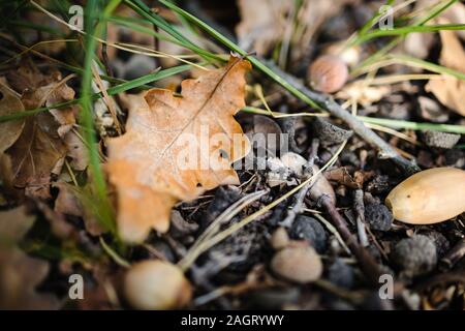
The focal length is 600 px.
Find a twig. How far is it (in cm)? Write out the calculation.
Pixel: (349, 121)
Opposite edges: (258, 57), (417, 171)
Size in the image = sqrt((417 - 258)**2 + (171 - 57)**2) = 196 px
True size ~ 7.1 cm
Distance from the camera = focal length * true size / size in the image = 600 * 7.1 / 196 = 21.7 cm
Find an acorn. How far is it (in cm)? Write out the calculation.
Pixel: (156, 286)
Opposite edges: (124, 281), (191, 291)
Size in the image = sqrt((191 - 124)**2 + (291 - 281)**2) = 68 px
True size ~ 1.9 cm
Distance from the camera = focal length * true size / size in the image = 600 * 1.9 / 68 = 16.8 cm
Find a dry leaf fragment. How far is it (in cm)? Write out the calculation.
Pixel: (175, 146)
Opposite edges: (119, 231), (245, 61)
Size in the image = sqrt((245 - 119)**2 + (231 - 61)**2) = 212 px
True size ~ 6.9 cm
Distance from the camera = focal length * true size / size in the image = 600 * 6.9 / 212 = 19.5 cm
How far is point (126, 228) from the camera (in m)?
0.169
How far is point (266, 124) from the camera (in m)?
0.215
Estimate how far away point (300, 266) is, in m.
0.170
